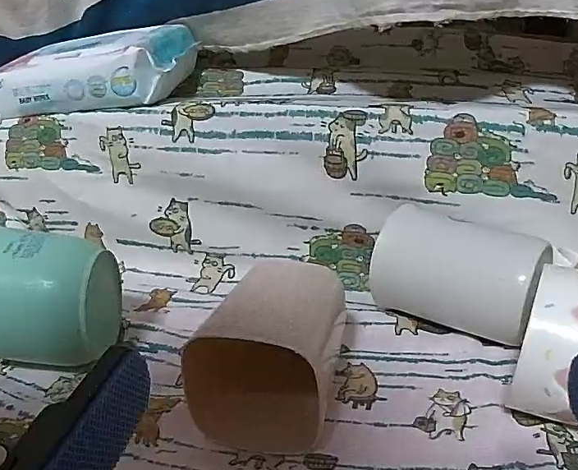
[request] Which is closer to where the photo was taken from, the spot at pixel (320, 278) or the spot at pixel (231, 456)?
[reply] the spot at pixel (231, 456)
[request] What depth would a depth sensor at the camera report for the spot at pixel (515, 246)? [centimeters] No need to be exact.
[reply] 30 cm
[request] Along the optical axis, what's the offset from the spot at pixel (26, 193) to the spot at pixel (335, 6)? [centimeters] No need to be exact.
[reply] -7 cm
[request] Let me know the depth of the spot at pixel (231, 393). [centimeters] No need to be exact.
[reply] 25 cm
